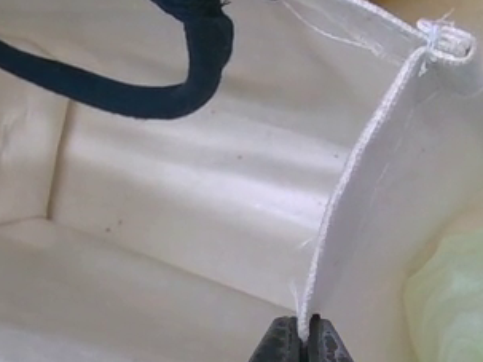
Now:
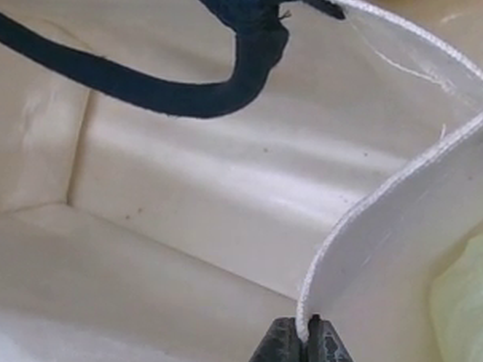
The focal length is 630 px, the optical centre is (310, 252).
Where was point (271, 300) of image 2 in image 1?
[250, 305]
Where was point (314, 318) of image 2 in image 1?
on the gripper
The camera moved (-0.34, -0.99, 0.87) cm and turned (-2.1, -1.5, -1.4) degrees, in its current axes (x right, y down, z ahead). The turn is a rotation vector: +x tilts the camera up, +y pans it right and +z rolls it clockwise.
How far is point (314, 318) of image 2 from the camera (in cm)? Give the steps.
Same point in image 1: it moves with the camera, so can't triangulate
Depth by eye ≈ 13.9 cm
